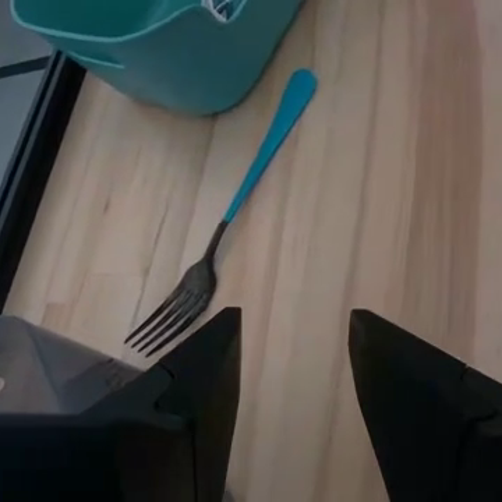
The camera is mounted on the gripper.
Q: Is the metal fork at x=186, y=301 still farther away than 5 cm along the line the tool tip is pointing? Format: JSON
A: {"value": true}
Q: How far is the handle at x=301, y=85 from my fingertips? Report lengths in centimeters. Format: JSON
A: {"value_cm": 17.8}
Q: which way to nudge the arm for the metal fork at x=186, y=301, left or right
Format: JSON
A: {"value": "left"}
